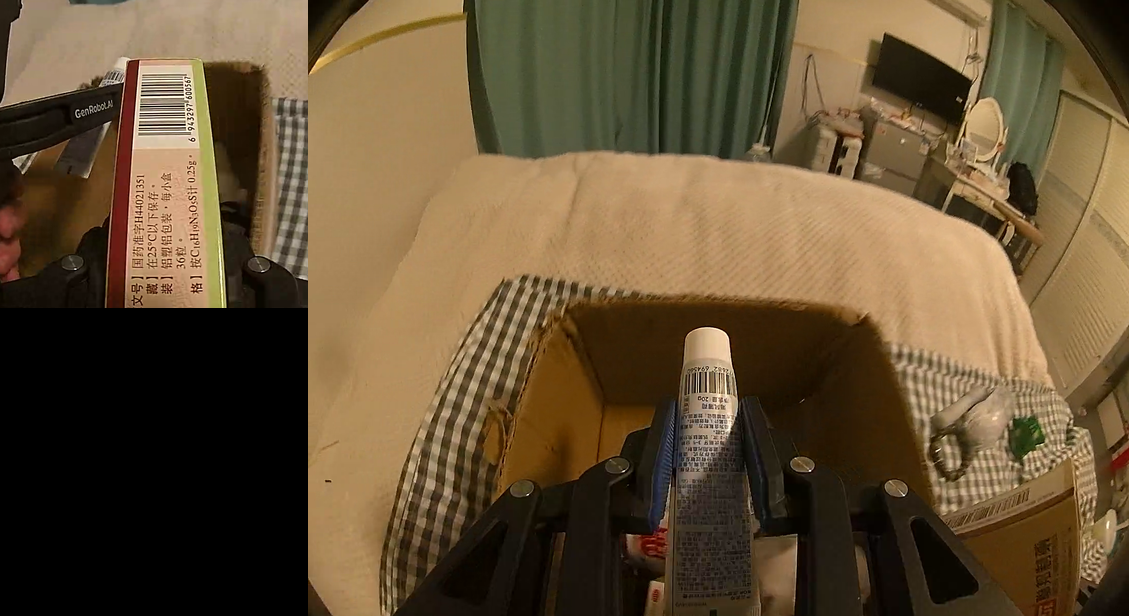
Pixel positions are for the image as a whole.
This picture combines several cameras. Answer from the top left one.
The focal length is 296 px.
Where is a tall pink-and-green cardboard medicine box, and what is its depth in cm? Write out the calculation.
Location: (165, 207)
Edge pixels: (111, 211), (218, 208)
Size in the image = sqrt((218 - 111)^2 + (211 - 208)^2) = 107 px
Physical size: about 3.2 cm
Depth = focal length * physical size / size in the image = 296 * 3.2 / 107 = 8.9 cm
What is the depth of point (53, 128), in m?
0.135
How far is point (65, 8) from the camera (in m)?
0.953
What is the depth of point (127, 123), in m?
0.104
